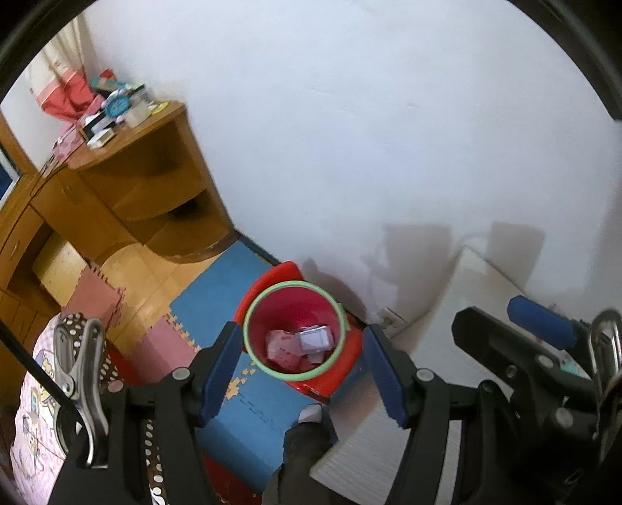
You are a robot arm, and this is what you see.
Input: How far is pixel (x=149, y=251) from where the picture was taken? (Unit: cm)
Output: Roughly 123.6 cm.
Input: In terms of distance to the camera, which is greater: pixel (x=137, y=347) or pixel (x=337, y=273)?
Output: Pixel (x=137, y=347), I'd say.
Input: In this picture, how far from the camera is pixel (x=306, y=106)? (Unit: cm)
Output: The camera is 33.3 cm from pixel (x=306, y=106).
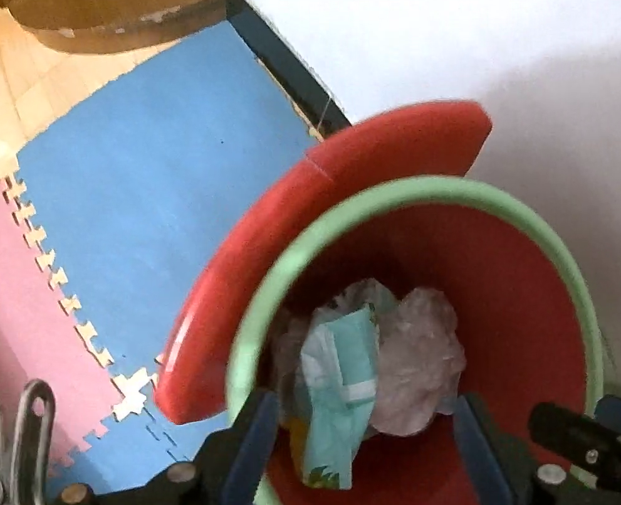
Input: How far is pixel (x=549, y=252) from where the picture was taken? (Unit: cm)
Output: Roughly 20.7 cm.
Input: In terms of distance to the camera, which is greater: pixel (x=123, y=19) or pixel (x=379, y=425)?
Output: Pixel (x=123, y=19), I'd say.
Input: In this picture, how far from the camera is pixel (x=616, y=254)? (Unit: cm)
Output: The camera is 27.8 cm from pixel (x=616, y=254).
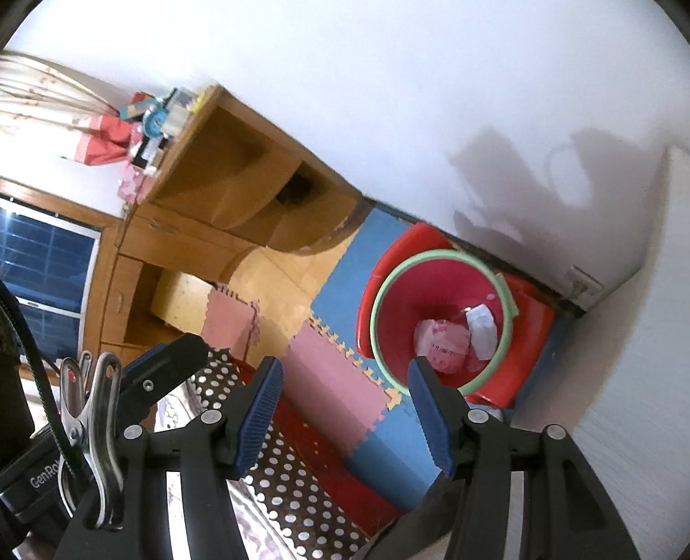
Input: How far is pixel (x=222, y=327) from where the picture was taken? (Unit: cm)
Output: Roughly 159.0 cm.
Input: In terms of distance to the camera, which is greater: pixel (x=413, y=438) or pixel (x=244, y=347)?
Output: Pixel (x=244, y=347), I'd say.
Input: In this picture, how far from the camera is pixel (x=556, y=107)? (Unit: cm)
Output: The camera is 15.2 cm from pixel (x=556, y=107).
